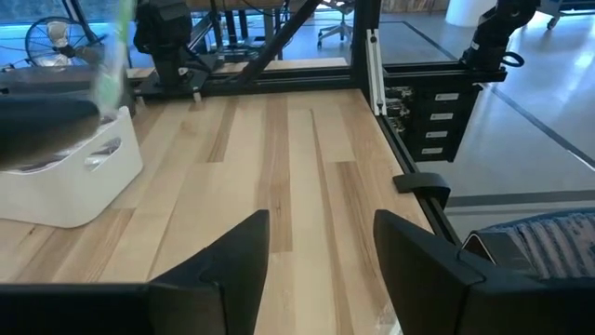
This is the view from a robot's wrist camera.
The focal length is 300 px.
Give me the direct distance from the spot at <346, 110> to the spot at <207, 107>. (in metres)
0.247 m
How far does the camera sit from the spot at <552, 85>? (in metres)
2.561 m
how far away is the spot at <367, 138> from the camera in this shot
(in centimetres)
44.1 cm
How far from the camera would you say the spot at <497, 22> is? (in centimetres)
52.3 cm
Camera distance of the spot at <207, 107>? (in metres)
0.542 m
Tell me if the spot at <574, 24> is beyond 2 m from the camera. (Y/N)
Y
